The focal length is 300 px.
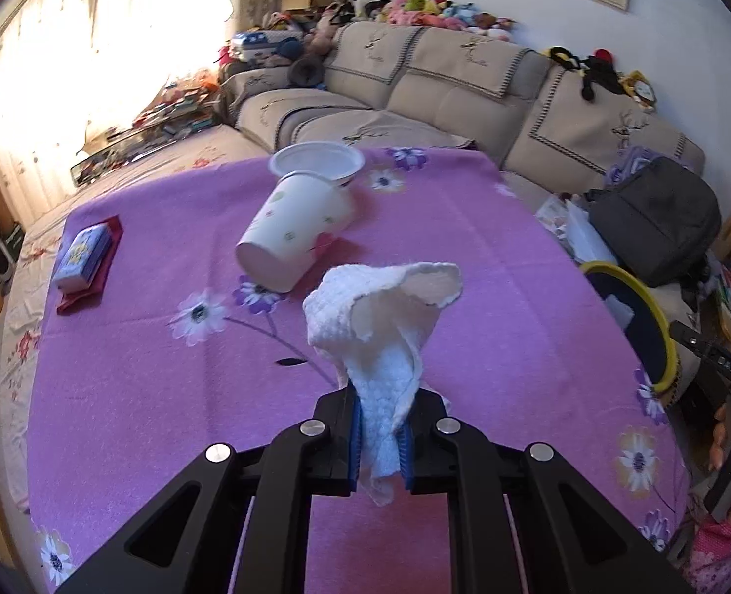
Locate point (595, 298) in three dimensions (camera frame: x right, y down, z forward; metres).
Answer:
(0.251, 0.002, 0.264)

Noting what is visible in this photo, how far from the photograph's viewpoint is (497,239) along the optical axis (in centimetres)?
30.4

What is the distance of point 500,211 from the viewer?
343mm

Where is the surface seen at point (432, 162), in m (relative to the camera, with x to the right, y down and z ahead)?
(0.089, -0.181, 0.373)

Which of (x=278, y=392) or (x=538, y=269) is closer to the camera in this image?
(x=278, y=392)

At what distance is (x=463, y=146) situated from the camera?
1.078 m

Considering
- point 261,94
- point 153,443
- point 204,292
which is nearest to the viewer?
point 153,443

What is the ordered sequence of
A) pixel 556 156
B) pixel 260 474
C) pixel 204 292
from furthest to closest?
pixel 556 156 > pixel 204 292 > pixel 260 474

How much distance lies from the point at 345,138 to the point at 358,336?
1129mm

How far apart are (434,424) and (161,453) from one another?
17.6 centimetres

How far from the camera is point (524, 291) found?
0.849ft

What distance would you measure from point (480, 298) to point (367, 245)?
0.111m

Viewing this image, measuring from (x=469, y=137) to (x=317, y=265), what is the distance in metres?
1.212

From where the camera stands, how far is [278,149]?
4.360ft

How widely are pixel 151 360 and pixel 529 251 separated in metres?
0.372

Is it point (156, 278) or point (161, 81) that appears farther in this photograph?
point (161, 81)

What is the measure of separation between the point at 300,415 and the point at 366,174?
0.287 m

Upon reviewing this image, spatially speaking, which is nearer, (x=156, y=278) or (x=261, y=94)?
(x=156, y=278)

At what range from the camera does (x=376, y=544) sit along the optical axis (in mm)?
127

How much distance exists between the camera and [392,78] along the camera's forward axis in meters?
1.330

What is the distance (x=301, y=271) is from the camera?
0.214 metres

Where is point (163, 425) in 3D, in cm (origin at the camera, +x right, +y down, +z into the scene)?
(-13.3, 8.4, 15.4)

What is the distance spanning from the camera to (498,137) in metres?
1.072
